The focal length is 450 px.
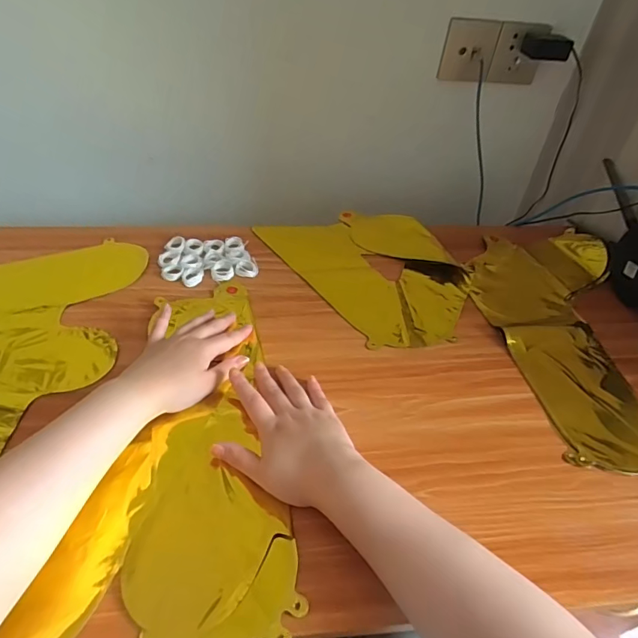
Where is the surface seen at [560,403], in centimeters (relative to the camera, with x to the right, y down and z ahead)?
(27.7, 9.7, 52.2)

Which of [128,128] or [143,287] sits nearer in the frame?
[143,287]

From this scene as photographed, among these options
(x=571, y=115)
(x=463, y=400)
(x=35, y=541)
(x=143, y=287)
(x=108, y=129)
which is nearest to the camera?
(x=35, y=541)

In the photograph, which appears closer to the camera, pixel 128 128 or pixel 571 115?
pixel 571 115

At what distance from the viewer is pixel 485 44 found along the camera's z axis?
0.734 metres

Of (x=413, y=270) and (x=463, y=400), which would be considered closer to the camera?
(x=463, y=400)

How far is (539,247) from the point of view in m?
0.704

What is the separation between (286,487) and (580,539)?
0.874 ft

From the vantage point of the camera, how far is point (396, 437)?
46.9 centimetres

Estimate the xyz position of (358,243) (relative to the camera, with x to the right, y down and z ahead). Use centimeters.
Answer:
(6.2, -12.0, 71.9)

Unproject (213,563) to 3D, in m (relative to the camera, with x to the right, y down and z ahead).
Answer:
(-0.086, 0.200, 0.370)

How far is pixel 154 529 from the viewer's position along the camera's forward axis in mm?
387

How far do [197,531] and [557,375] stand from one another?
433 millimetres

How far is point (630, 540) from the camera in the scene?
1.323ft

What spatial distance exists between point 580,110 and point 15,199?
3.385ft

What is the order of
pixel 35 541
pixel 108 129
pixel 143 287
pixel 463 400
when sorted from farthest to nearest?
pixel 108 129 > pixel 143 287 > pixel 463 400 > pixel 35 541

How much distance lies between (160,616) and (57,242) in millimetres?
552

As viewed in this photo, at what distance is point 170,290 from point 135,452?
0.787 feet

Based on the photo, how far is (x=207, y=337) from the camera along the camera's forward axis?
1.706 ft

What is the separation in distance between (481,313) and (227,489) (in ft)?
1.290

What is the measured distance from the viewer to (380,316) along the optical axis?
1.935ft

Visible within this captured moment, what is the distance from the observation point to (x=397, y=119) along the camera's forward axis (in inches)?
32.65

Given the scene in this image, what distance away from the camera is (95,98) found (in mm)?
867
